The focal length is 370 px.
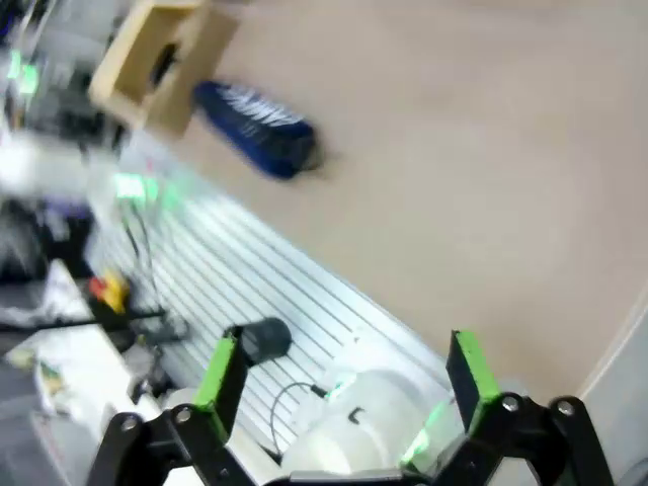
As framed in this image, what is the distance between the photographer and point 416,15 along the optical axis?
0.408m

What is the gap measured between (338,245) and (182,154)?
338mm

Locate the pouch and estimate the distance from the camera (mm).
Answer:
[254,115], 459 mm

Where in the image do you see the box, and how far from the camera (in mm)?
(153, 56), 624 mm

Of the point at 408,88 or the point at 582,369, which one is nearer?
the point at 582,369

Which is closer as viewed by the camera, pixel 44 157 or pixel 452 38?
pixel 452 38

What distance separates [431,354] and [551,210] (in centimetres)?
28.4

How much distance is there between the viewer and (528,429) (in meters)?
0.081

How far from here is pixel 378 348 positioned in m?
0.571

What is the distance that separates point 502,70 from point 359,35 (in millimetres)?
198

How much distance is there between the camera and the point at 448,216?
39.9cm

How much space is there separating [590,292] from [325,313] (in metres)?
0.418

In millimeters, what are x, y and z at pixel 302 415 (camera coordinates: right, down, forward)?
(-39, 299, 623)

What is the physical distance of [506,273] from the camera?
368 mm

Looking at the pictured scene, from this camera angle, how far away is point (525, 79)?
350mm

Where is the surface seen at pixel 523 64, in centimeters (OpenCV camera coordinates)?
(23.4, -21.8, 34.9)

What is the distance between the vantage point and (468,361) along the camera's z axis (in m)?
0.111

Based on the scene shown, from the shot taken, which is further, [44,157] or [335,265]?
[44,157]

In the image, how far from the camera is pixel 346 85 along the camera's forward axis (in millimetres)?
455
